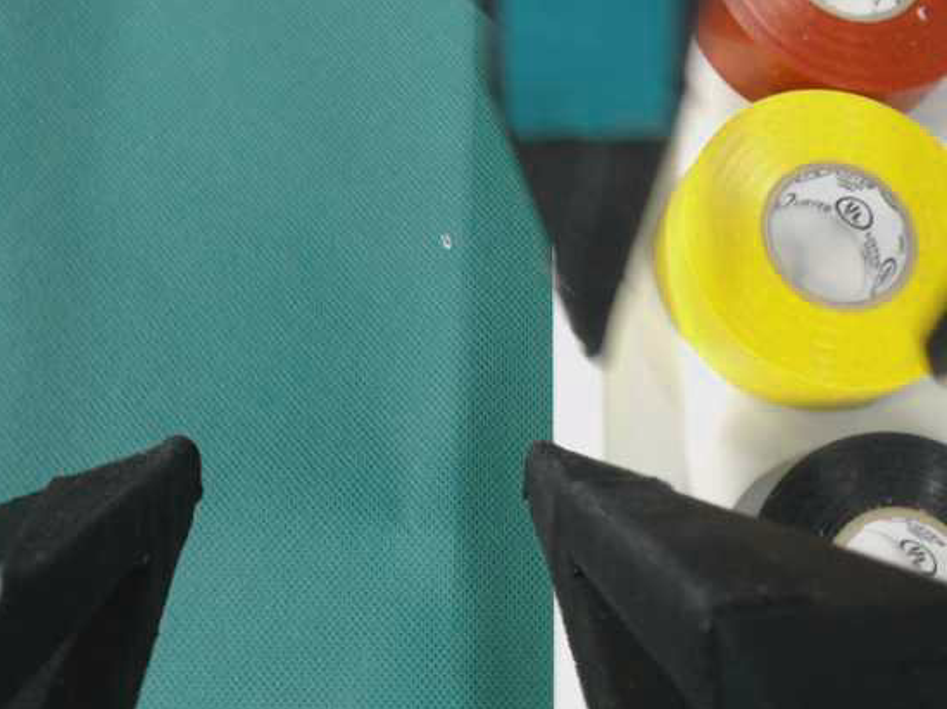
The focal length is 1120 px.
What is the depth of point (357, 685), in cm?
24.2
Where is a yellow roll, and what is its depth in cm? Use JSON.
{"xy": [830, 163], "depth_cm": 25.7}
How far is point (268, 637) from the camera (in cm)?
24.3
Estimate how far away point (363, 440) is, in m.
0.254
